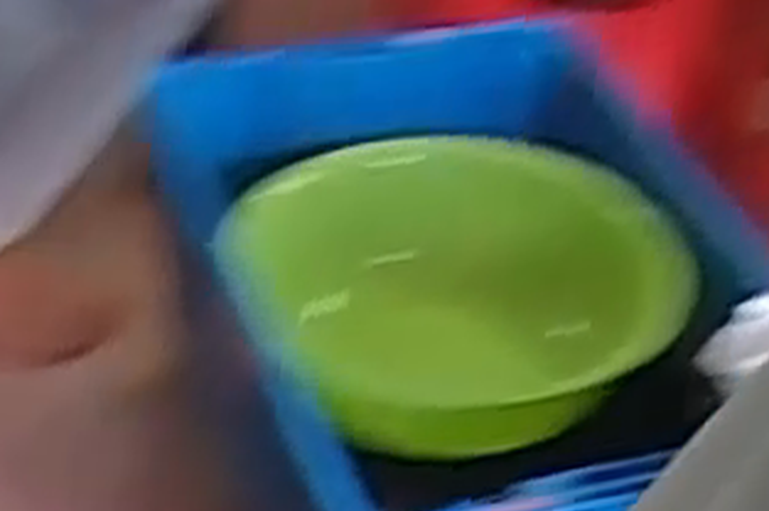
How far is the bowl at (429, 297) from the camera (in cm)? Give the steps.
Edge pixels: (225, 272), (700, 272)
Physical size ≈ 39.3 cm
Apparent size = 700 - 225 = 475 px
Focal length ≈ 1720 px
Depth = focal length × physical size / apparent size = 1720 × 39.3 / 475 = 142.3 cm
